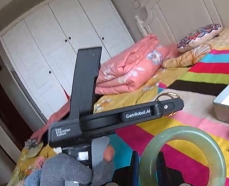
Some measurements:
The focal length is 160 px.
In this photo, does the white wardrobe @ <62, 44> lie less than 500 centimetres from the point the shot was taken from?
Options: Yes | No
Yes

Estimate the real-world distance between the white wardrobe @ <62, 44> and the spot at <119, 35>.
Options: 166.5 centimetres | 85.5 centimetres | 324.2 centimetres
85.5 centimetres

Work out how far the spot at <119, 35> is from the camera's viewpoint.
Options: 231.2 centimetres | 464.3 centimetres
231.2 centimetres

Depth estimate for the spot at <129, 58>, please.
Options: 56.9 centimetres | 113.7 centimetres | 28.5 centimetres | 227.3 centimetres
113.7 centimetres

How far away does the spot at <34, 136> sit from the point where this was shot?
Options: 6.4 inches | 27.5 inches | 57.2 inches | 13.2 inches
57.2 inches

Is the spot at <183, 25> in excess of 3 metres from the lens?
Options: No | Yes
No

